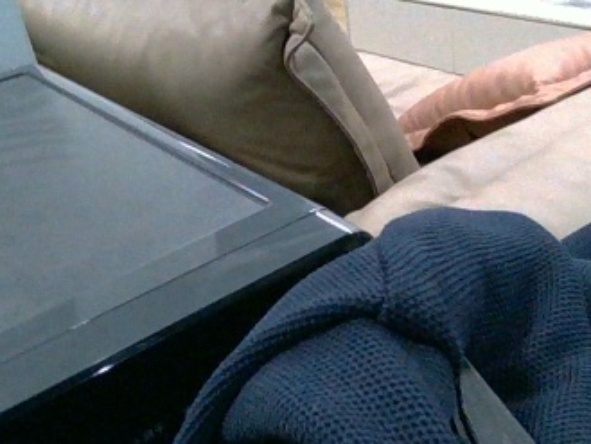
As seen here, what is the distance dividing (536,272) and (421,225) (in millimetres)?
18

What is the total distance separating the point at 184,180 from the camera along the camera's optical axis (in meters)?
0.415

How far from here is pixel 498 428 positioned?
0.077m

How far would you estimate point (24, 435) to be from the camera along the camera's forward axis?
0.255 metres

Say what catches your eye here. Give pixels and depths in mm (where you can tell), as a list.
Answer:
- white table (478, 8)
- beige sofa (193, 53): 711 mm

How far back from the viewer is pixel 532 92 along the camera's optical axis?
886 mm

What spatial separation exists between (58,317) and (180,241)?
0.232 feet

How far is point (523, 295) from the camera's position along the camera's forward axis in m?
0.100

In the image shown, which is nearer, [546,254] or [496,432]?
[496,432]

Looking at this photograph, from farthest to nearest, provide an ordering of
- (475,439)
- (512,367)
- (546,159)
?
(546,159) → (512,367) → (475,439)

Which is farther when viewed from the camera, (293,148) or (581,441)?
(293,148)

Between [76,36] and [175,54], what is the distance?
0.234 meters

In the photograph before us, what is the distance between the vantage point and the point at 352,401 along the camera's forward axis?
2.94 inches

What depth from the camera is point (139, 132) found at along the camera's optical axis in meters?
0.496

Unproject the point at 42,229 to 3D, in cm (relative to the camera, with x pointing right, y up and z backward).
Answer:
(-13.6, -0.4, -39.3)

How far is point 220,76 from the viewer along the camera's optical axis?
684 millimetres

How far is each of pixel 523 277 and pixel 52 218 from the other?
0.346m

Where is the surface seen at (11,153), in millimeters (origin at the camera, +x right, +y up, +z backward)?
(-199, 48, -515)
